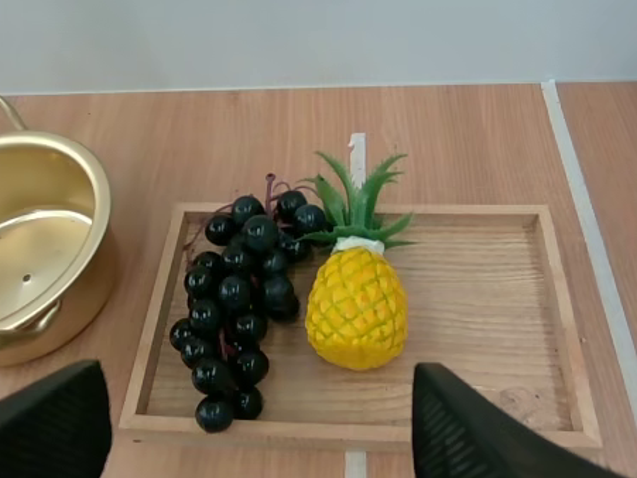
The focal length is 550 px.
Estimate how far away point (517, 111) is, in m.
0.455
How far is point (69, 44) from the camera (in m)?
0.465
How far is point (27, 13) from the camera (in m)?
0.441
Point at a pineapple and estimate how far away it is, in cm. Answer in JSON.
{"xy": [356, 324], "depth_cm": 28.6}
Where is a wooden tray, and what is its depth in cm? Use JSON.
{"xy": [482, 277], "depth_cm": 36.0}
